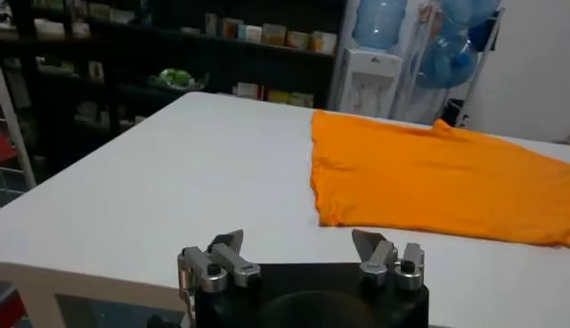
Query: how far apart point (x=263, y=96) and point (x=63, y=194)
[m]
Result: 1.8
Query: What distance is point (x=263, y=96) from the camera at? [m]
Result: 2.0
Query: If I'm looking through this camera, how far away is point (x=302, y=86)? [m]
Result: 2.0
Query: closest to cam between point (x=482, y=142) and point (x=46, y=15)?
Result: point (x=482, y=142)
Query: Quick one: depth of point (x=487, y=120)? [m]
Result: 2.1
